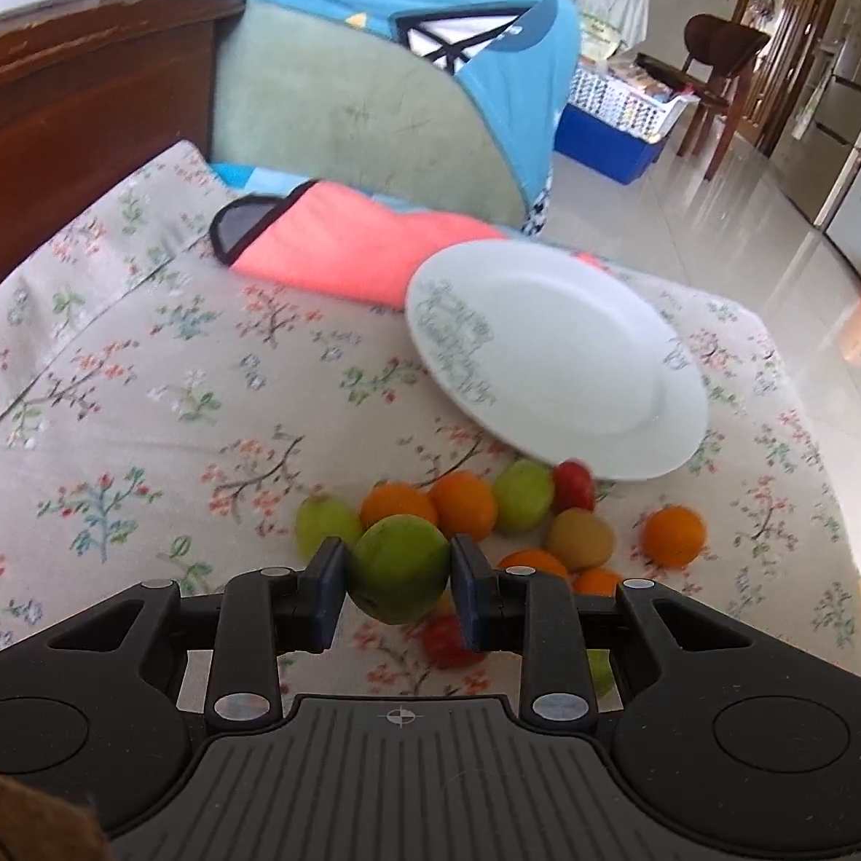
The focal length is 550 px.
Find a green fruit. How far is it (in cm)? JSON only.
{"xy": [398, 569], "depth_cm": 13.2}
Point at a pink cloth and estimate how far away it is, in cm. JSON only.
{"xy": [344, 250], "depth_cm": 33.3}
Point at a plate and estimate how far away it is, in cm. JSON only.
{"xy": [556, 358], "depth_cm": 32.5}
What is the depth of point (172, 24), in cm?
28.6
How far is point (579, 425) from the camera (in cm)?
28.8
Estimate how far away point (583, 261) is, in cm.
39.5
